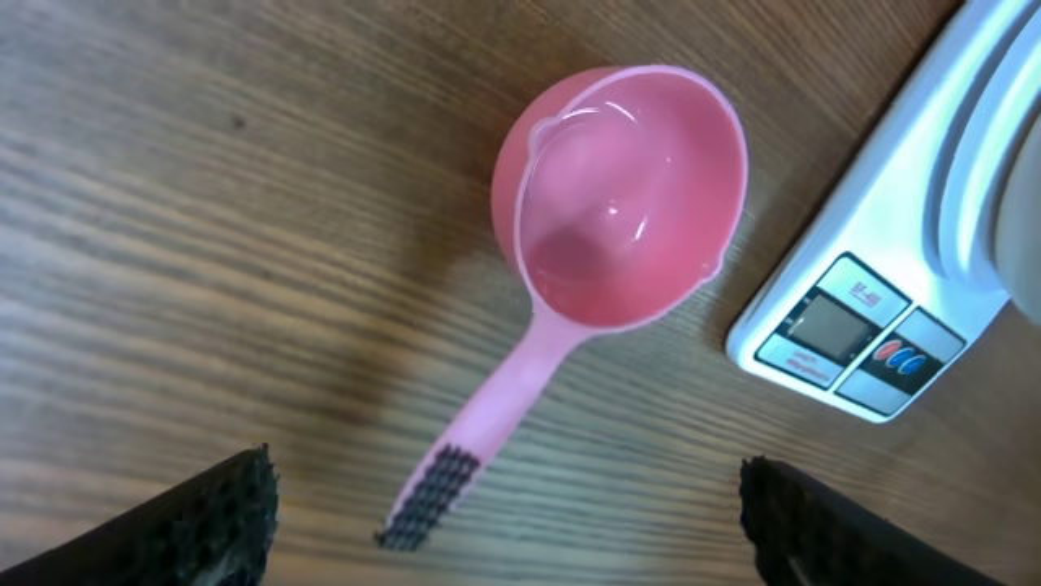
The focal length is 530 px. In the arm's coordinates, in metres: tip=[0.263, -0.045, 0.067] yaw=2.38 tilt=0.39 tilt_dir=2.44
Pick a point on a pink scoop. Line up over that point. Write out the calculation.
Pink scoop: at (620, 179)
Going straight down, the gripper lands at: (417, 296)
Offset right in the picture ≈ 0.067 m
Offset up in the picture ≈ 0.033 m
Picture right, in the arm's axes = (cos(yaw), sin(yaw)) = (cos(2.38), sin(2.38)) = (-0.724, 0.690)
Picture up, in the arm's axes = (-sin(yaw), cos(yaw)) = (-0.690, -0.724)
Move = offset right × picture right + offset up × picture up = 0.067 × (-0.724, 0.690) + 0.033 × (-0.690, -0.724) = (-0.071, 0.022) m
Goal = tip + move = (0.263, -0.045) + (-0.071, 0.022) = (0.192, -0.023) m
Distance to move = √((-0.071)² + 0.022²) = 0.074 m
Lined up already (within 0.02 m)? 0.074 ≥ 0.02, so no
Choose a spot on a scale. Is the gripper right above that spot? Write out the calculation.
Scale: at (884, 295)
Going straight down, the gripper lands at: (417, 296)
Offset right in the picture ≈ 0.195 m
Offset up in the picture ≈ -0.022 m
Picture right, in the arm's axes = (cos(yaw), sin(yaw)) = (cos(2.38), sin(2.38)) = (-0.724, 0.690)
Picture up, in the arm's axes = (-sin(yaw), cos(yaw)) = (-0.690, -0.724)
Move = offset right × picture right + offset up × picture up = 0.195 × (-0.724, 0.690) + (-0.022) × (-0.690, -0.724) = (-0.126, 0.150) m
Goal = tip + move = (0.263, -0.045) + (-0.126, 0.150) = (0.137, 0.105) m
Distance to move = √((-0.126)² + 0.150²) = 0.196 m
Lined up (within 0.02 m)? 0.196 ≥ 0.02, so no
